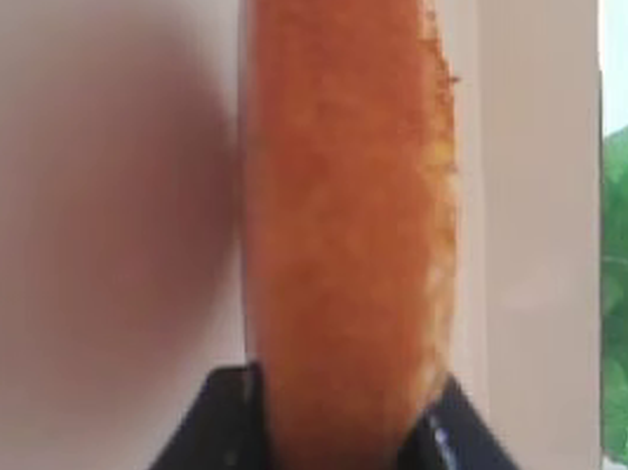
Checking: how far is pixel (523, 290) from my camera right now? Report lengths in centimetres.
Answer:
That's 26.1 centimetres.
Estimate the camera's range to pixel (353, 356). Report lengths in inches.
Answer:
It's about 3.7 inches away.
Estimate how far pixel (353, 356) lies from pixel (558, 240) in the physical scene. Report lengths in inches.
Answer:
Looks like 6.6 inches.
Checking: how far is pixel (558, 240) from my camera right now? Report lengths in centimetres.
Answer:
Roughly 25.5 centimetres.
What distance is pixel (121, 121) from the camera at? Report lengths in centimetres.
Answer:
Maybe 16.4 centimetres.
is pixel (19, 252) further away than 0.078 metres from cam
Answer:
yes
